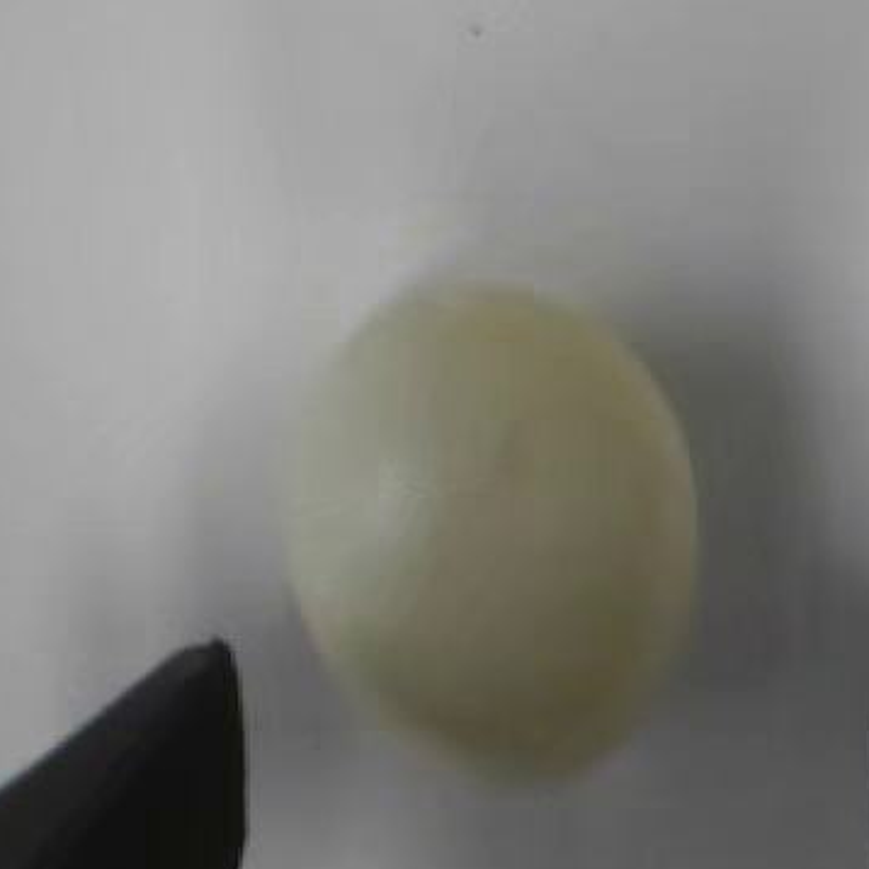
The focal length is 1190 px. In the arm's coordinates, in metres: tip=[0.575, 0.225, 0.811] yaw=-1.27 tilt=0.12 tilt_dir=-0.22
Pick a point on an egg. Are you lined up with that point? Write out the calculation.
Egg: at (491, 564)
Spot straight below the gripper: (563, 747)
Offset right in the image ≈ -0.007 m
Offset up in the image ≈ 0.020 m
Image right, in the arm's axes = (cos(yaw), sin(yaw)) = (cos(-1.27), sin(-1.27)) = (0.296, -0.955)
Image up, in the arm's axes = (-sin(yaw), cos(yaw)) = (0.955, 0.296)
Move = offset right * image right + offset up * image up = -0.007 * (0.296, -0.955) + 0.020 * (0.955, 0.296) = (0.017, 0.013) m
Target = tip + move = (0.575, 0.225) + (0.017, 0.013) = (0.592, 0.238) m
Distance to move = sqrt(0.017^2 + 0.013^2) = 0.021 m
Lined up (within 0.02 m)? 0.021 >= 0.02, so no
